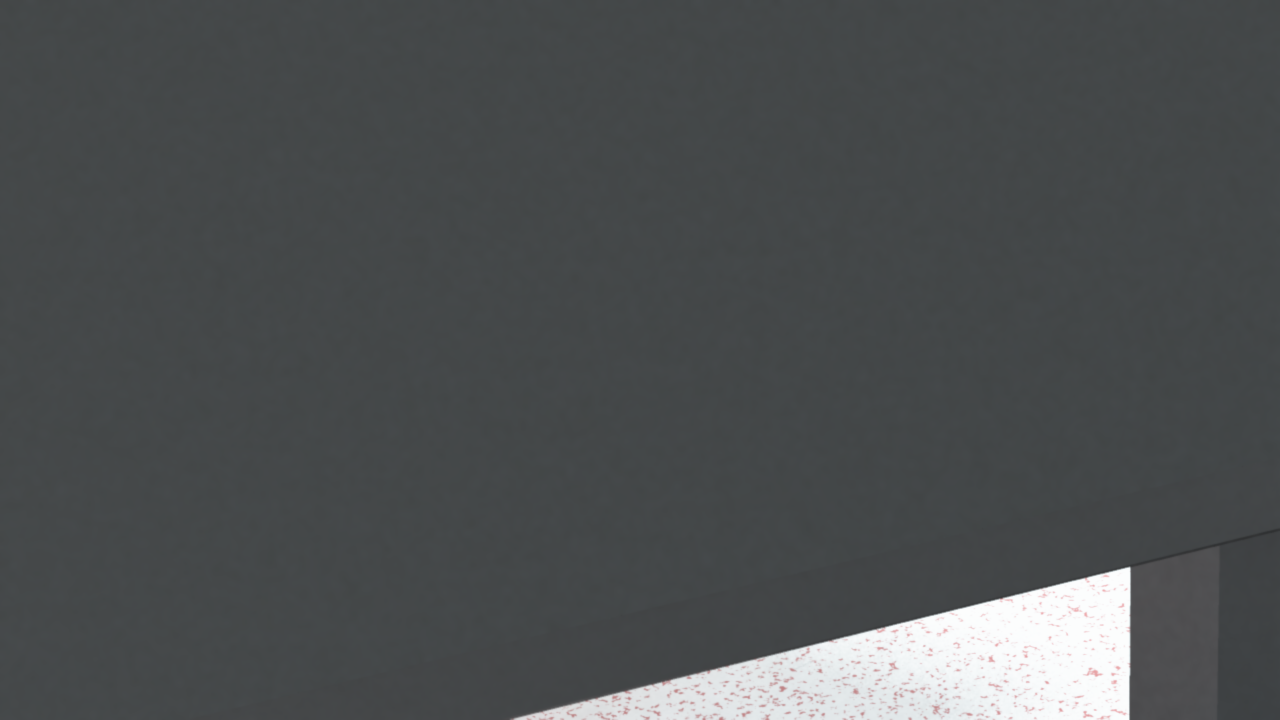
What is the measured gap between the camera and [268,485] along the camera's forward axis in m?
0.660

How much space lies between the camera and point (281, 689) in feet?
2.206

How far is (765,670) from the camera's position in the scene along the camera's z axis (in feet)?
2.981

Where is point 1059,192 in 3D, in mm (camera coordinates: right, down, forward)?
(54, -21, 693)

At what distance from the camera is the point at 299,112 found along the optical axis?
0.643 metres

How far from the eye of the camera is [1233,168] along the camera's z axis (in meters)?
0.703

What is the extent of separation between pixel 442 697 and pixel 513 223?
6.4cm

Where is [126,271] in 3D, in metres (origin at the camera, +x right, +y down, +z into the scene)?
(-0.061, -0.010, 0.641)

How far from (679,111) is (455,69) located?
1.24 inches

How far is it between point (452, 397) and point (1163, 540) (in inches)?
4.34

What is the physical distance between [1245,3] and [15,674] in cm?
17.9

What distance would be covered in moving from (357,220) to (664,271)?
0.043 m

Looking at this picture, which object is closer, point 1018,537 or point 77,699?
point 77,699

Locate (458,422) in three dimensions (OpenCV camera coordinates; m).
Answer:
(-0.022, 0.008, 0.668)

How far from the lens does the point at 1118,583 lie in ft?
3.061

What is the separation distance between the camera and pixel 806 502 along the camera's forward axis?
0.695 metres

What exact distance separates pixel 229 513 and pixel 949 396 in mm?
99

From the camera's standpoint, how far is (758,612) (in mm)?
699

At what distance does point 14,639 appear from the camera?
0.654m
